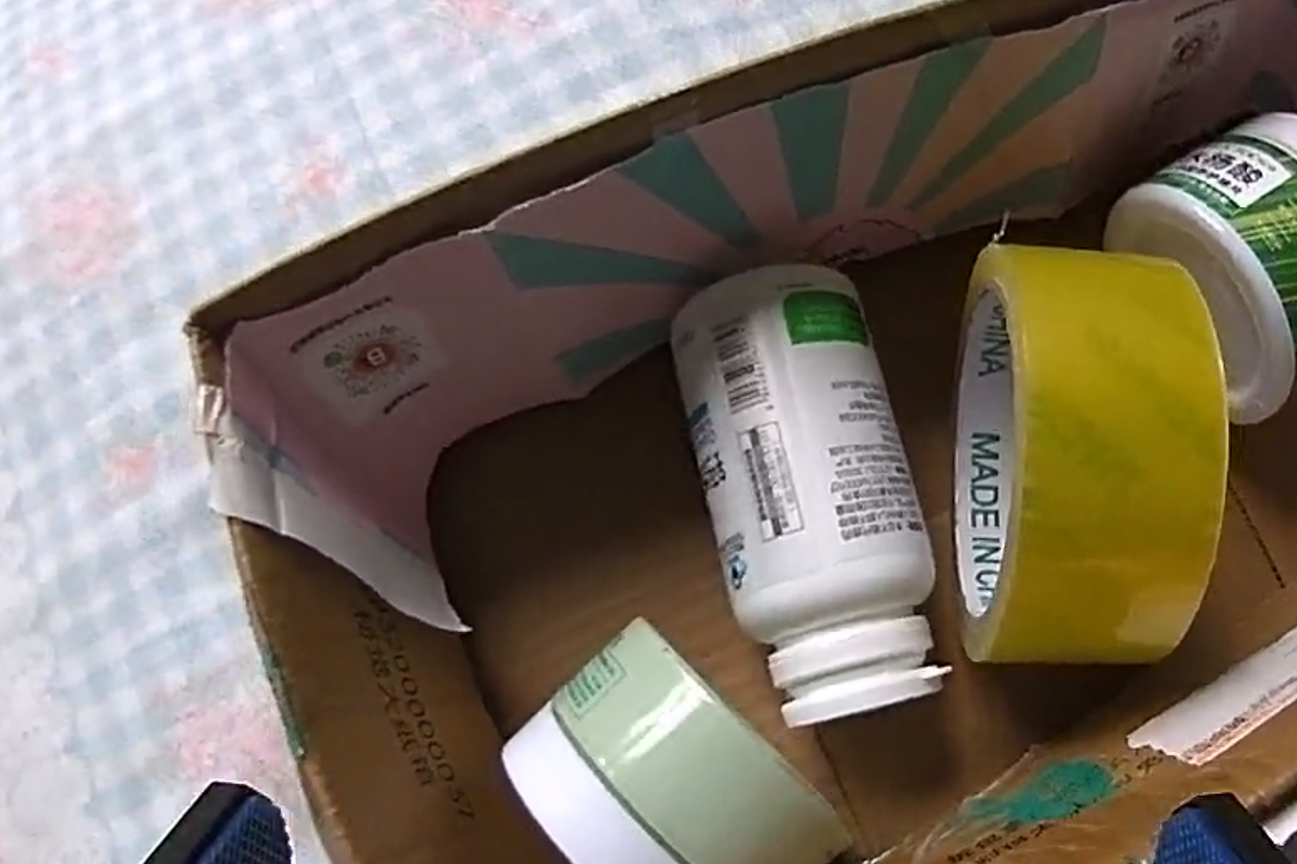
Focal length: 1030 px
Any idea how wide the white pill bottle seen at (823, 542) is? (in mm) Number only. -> 47
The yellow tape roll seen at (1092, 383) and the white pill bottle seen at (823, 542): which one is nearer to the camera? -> yellow tape roll
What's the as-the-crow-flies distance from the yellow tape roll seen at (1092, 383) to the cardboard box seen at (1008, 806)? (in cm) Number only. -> 9.4
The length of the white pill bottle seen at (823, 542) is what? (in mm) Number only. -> 105
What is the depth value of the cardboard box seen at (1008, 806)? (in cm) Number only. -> 21.5
